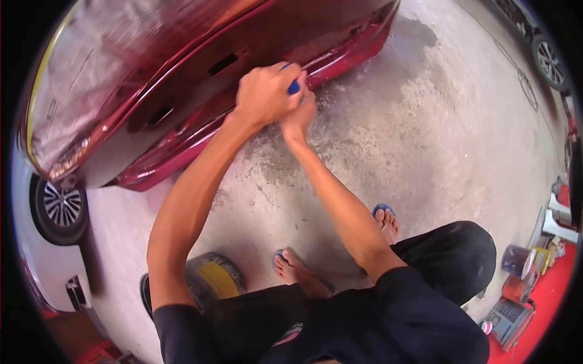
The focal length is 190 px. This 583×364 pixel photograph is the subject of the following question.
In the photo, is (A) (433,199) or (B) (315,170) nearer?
(B) (315,170)

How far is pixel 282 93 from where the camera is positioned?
248 mm

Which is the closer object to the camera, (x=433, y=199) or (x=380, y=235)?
(x=380, y=235)

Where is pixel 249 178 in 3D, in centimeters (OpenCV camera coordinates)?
(-17.2, -2.6, 66.9)

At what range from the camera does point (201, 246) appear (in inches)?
27.42

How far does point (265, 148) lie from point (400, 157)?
49.7cm

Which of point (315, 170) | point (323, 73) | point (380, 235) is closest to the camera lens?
point (380, 235)

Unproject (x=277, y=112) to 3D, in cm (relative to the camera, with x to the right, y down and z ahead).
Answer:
(-2.9, -11.3, 27.1)

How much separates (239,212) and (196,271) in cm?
27.6

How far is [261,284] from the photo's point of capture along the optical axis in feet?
2.185

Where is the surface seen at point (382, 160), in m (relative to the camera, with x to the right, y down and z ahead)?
(0.305, -0.090, 0.612)

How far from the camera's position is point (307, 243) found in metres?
0.642

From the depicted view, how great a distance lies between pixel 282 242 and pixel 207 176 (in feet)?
1.522

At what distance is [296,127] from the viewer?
0.354 m

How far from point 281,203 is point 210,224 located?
31.2 cm

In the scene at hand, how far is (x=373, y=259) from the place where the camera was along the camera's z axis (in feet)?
0.909

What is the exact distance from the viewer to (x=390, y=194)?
23.87 inches

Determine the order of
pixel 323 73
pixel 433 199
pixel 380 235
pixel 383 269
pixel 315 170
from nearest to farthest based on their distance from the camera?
pixel 383 269 < pixel 380 235 < pixel 315 170 < pixel 323 73 < pixel 433 199

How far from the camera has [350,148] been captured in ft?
2.045

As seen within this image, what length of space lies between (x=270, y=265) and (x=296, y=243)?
141 millimetres

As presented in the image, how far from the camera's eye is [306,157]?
35.1 cm

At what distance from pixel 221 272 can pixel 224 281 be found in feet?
0.156

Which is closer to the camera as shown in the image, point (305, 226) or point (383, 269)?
point (383, 269)
